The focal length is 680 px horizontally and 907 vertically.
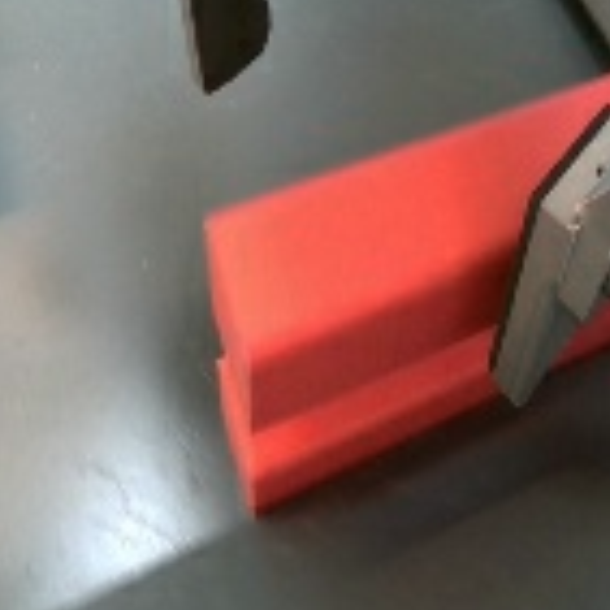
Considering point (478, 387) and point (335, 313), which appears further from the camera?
point (478, 387)

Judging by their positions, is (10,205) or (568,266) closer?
(568,266)

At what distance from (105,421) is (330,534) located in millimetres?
66

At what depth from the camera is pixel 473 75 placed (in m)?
0.226

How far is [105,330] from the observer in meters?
0.182

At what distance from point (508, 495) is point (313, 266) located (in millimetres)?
56

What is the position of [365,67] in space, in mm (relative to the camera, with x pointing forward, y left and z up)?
(225, -20, 59)

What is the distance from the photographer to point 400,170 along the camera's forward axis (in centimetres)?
12.6

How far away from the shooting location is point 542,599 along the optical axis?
0.365ft

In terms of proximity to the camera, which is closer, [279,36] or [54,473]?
[54,473]

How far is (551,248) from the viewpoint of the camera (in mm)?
114

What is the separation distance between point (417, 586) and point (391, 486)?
2.9 centimetres

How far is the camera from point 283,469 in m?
0.145

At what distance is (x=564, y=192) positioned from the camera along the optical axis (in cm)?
11.2

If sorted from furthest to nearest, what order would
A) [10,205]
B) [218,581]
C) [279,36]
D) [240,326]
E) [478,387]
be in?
1. [279,36]
2. [10,205]
3. [478,387]
4. [218,581]
5. [240,326]

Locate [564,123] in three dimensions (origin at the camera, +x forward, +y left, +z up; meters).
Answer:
(0.139, -0.054, 0.028)

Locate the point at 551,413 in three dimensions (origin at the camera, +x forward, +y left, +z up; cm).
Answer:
(15.8, -5.9, -1.9)

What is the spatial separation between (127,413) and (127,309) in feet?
0.076

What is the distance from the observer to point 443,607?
115 millimetres

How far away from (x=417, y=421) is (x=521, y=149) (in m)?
0.054

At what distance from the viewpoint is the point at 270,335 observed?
0.111 meters

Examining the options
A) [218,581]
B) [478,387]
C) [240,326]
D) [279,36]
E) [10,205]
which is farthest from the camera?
[279,36]
